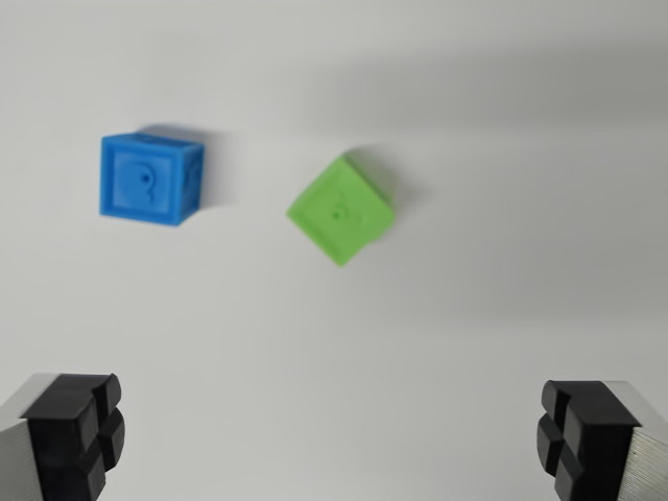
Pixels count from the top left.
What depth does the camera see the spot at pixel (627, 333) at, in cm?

42.8 cm

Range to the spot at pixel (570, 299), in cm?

42.2 cm

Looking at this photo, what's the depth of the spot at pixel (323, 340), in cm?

44.0 cm

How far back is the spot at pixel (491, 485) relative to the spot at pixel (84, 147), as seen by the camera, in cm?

6.7 cm

